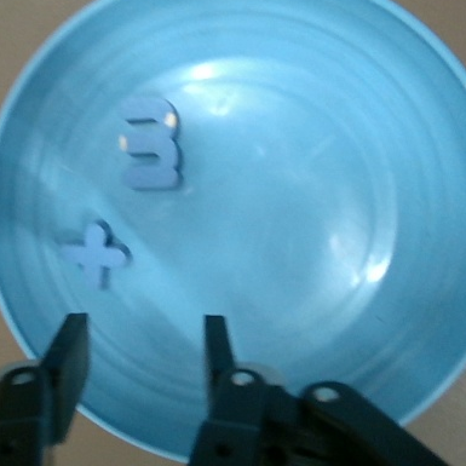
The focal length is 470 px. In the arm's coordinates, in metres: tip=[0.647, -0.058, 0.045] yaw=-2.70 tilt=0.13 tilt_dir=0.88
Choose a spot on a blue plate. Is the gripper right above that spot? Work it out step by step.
Blue plate: pixel (412, 127)
Spot straight below the gripper: (162, 306)
Offset right in the picture ≈ 0.098 m
Offset up in the picture ≈ 0.077 m
Picture right, in the arm's axes = (cos(yaw), sin(yaw)) = (cos(-2.70), sin(-2.70)) = (-0.904, -0.427)
Picture up, in the arm's axes = (-sin(yaw), cos(yaw)) = (0.427, -0.904)
Move = offset right × picture right + offset up × picture up = 0.098 × (-0.904, -0.427) + 0.077 × (0.427, -0.904) = (-0.056, -0.111) m
New position = tip + move = (0.647, -0.058) + (-0.056, -0.111) = (0.591, -0.169) m
Distance to move = √((-0.056)² + (-0.111)²) = 0.124 m
Lined up (within 0.02 m)? 0.124 ≥ 0.02, so no
